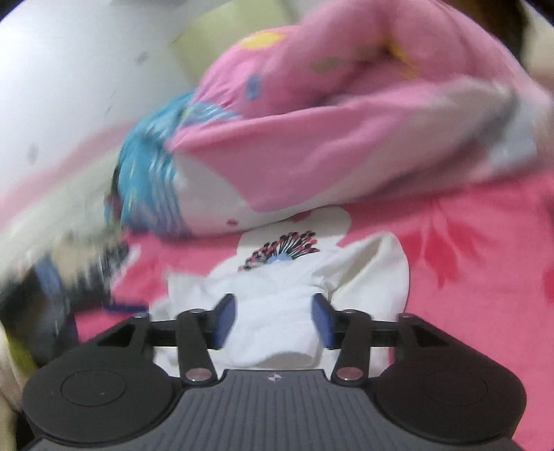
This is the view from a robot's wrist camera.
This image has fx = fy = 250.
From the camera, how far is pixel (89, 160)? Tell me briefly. 45.5 inches.
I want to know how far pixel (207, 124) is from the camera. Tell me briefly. Close to 13.0 inches.
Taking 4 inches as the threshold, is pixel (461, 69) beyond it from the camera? Yes
